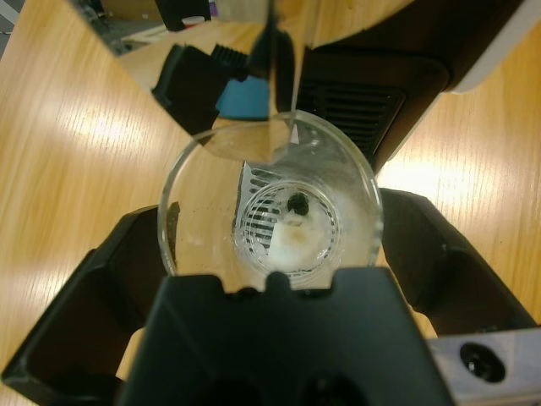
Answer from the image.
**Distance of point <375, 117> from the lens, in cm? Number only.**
8.7

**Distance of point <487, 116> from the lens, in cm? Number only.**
17.2

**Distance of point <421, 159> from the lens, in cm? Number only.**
17.6

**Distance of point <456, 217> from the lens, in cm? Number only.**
16.8

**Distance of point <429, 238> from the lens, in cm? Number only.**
8.0

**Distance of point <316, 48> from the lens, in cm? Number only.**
6.1

